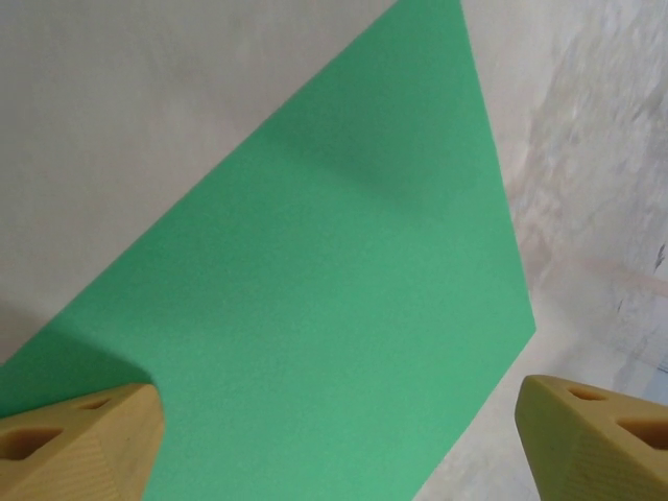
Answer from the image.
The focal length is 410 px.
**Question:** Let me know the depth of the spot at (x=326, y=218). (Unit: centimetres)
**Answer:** 10.7 cm

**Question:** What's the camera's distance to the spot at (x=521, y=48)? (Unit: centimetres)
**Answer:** 13.2 cm

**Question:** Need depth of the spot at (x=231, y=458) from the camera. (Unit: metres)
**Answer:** 0.115 m

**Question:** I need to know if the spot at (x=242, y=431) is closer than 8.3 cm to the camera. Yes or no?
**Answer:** No

